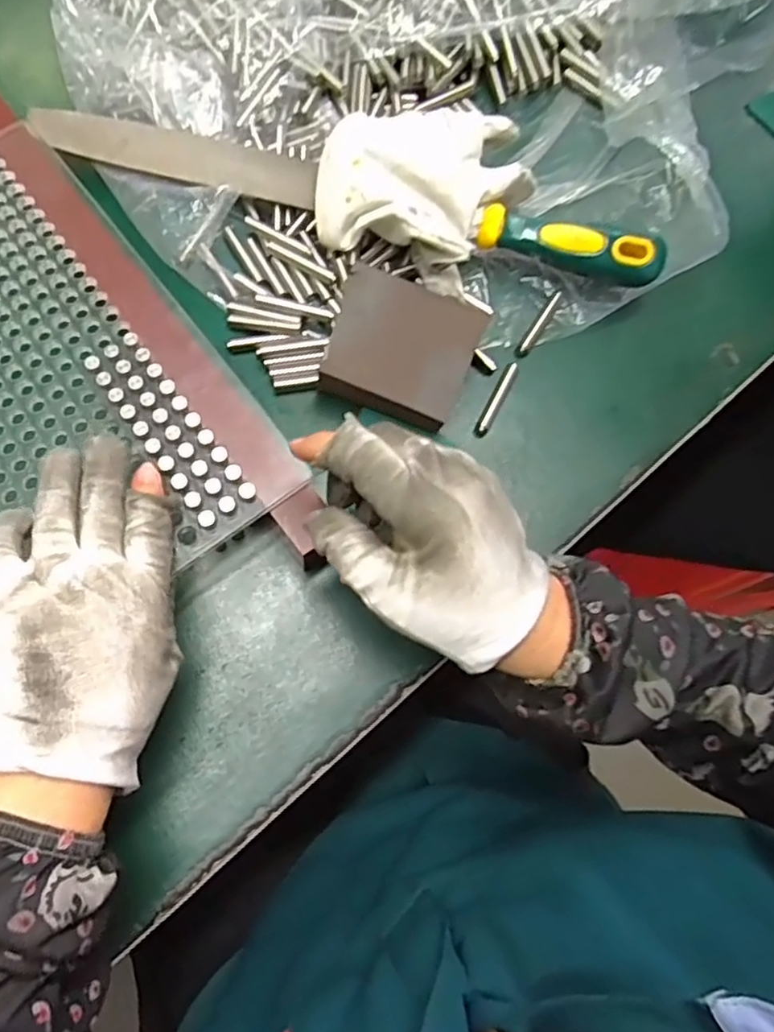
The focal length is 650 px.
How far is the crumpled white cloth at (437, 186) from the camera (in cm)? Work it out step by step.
Edges: (315, 186), (534, 186)
True size ≈ 13.0 cm
Size in the image = 534 - 315 = 219 px
Distance = focal length × true size / size in the image = 650 × 13.0 / 219 = 38.6 cm
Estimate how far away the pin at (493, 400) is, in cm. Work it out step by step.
Edges: (515, 362), (477, 437)
True size ≈ 5.0 cm
Size in the image = √((515 - 477)² + (437 - 362)²) = 84 px
Distance = focal length × true size / size in the image = 650 × 5.0 / 84 = 38.7 cm
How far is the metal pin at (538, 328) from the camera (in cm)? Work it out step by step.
Edges: (561, 291), (517, 358)
True size ≈ 4.8 cm
Size in the image = √((561 - 517)² + (358 - 291)²) = 80 px
Distance = focal length × true size / size in the image = 650 × 4.8 / 80 = 39.0 cm
